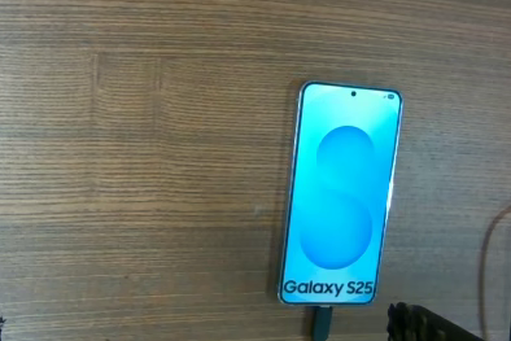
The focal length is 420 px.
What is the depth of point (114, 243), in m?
0.259
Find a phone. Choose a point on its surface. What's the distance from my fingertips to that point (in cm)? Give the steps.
Where the fingertips would meet: pixel (198, 324), depth ≈ 9.5 cm
Phone: pixel (348, 126), depth ≈ 26.6 cm
Ahead = object depth − fingertip depth = 26.6 − 9.5 = 17.1 cm
Right of the fingertips ≈ 9.3 cm
Down from the fingertips ≈ -6.5 cm
Straight-line distance = √(ahead² + right² + down²) = √(17.1² + 9.3² + (-6.5)²) = 20.5 cm
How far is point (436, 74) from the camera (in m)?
0.282
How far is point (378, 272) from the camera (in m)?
0.295
